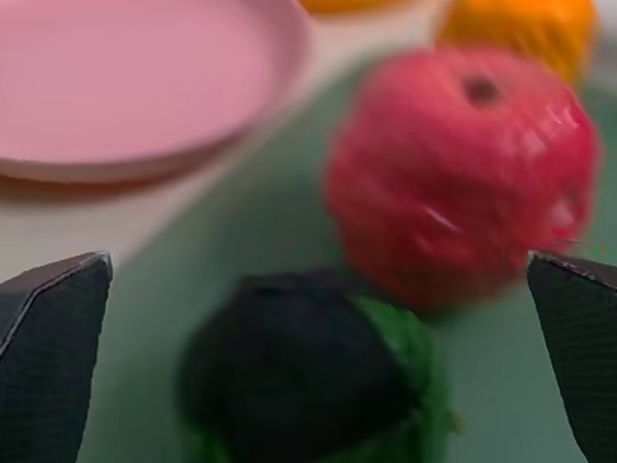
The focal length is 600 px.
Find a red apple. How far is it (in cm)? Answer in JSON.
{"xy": [465, 155], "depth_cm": 14.8}
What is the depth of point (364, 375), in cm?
11.0
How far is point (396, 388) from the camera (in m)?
0.111
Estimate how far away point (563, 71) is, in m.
0.241
